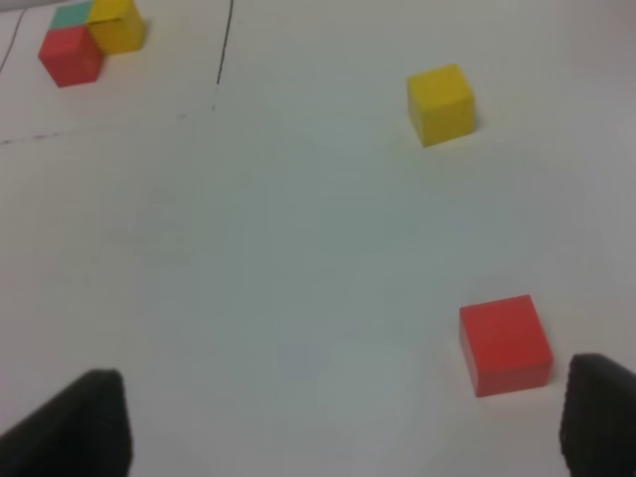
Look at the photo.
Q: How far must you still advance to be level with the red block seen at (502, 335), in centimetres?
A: 16.6 centimetres
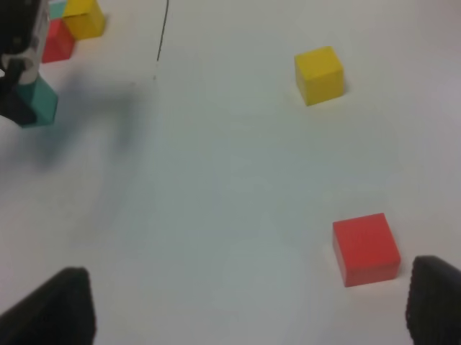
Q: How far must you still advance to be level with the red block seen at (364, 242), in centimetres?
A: 16.6 centimetres
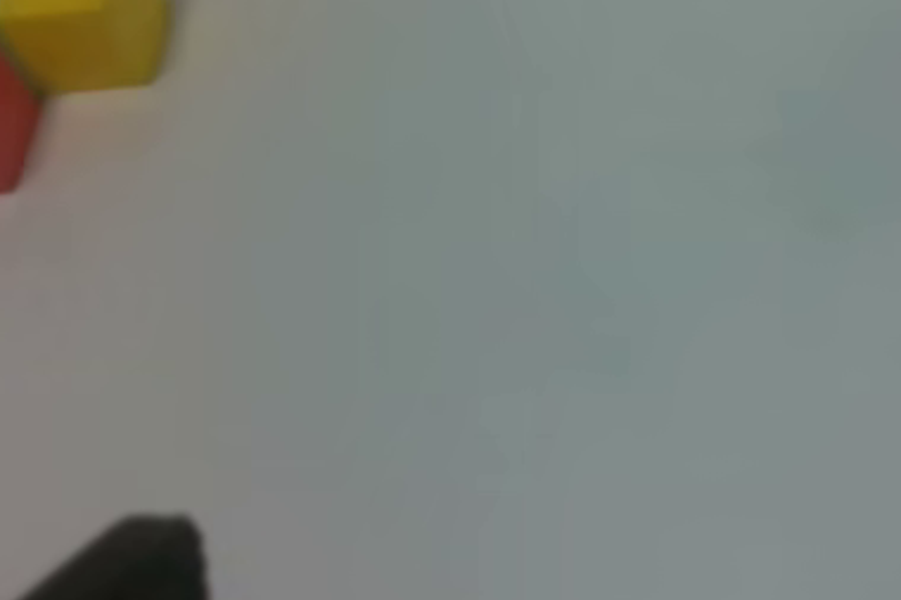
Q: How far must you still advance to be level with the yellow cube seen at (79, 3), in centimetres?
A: 33.2 centimetres
